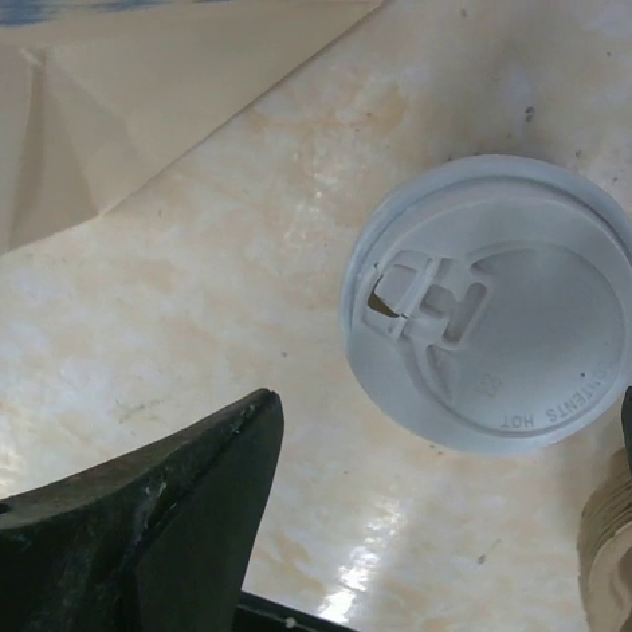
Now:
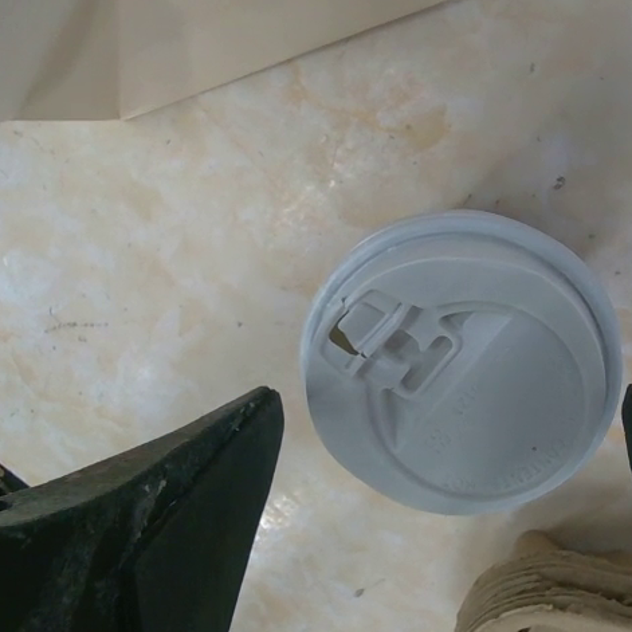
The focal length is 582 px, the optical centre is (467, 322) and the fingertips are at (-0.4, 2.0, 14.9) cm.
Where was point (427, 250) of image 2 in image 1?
[440, 203]
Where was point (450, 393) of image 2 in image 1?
[493, 336]
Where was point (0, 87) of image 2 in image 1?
out of view
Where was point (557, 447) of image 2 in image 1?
[604, 368]
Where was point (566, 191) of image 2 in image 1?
[539, 119]
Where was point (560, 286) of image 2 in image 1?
[570, 206]
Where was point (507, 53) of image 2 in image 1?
[435, 7]
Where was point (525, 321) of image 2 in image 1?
[549, 251]
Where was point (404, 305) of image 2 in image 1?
[434, 259]
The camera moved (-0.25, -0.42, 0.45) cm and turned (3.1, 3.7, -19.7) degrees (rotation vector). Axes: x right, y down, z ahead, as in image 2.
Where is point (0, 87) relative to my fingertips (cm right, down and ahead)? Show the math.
Match in image 1: out of view, so can't triangulate
Depth ≈ 16.5 cm
Right of the camera ≈ -13.4 cm
Down from the camera ≈ -6.7 cm
From the fingertips = (right, down, depth) - fingertips = (-13.4, -6.7, 16.5) - (-0.4, 2.0, 14.9) = (-13.0, -8.7, 1.6) cm
Between the fingers? no
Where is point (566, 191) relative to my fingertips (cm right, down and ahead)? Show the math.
Match in image 1: (539, 119)
Lens distortion: small
With the camera's turn undone = (539, 119) rotated by (-3.1, -3.7, 19.7) degrees = (558, 184)
Parallax in x = 558 - 566 = -8 px, too small to triangulate
Depth ≈ 23.5 cm
Right of the camera = (x - centre x) × depth / focal length = (566 - 467) × 23.5 / 582 = 4.0 cm
Down from the camera = (y - centre y) × depth / focal length = (191 - 322) × 23.5 / 582 = -5.3 cm
From the fingertips = (right, down, depth) - fingertips = (4.0, -5.3, 23.5) - (-0.4, 2.0, 14.9) = (4.4, -7.3, 8.6) cm
Between the fingers? no
